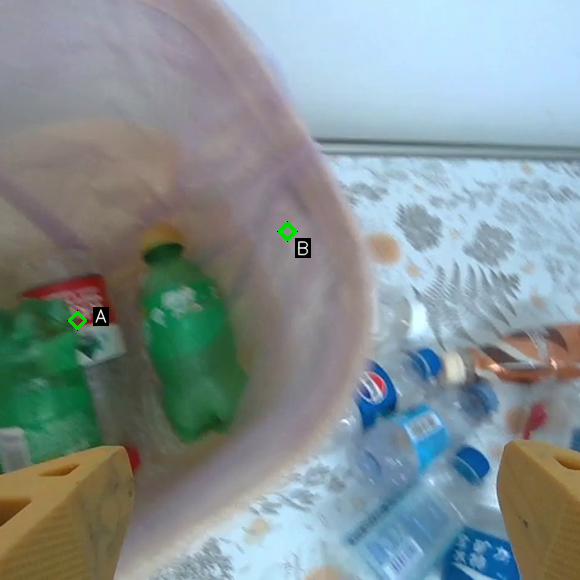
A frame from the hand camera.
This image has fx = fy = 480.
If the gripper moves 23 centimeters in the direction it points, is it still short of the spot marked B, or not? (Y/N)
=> N
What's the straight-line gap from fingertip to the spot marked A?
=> Around 29.5 centimeters
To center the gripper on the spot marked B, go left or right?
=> Left
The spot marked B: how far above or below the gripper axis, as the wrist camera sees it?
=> 0.4 centimeters up
